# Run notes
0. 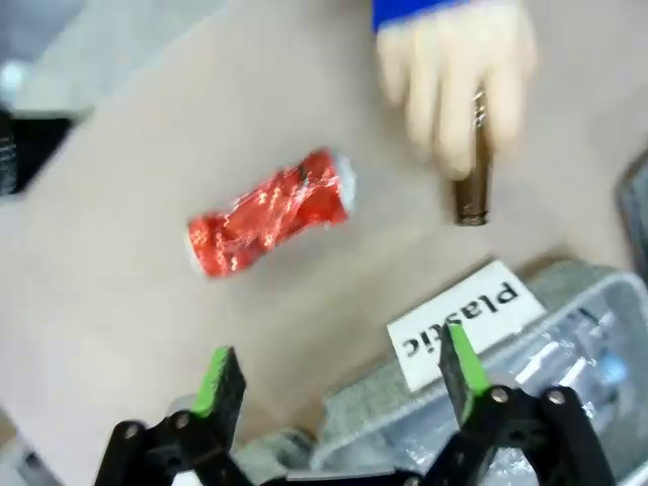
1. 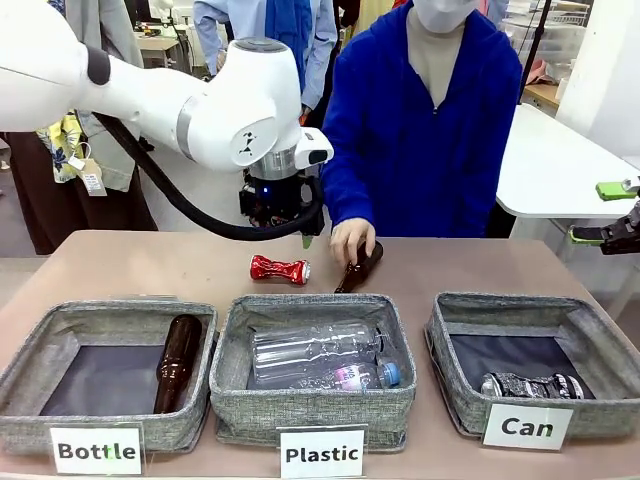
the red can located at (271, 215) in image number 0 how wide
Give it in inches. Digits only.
1.7
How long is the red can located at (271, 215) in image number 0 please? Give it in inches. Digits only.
5.1
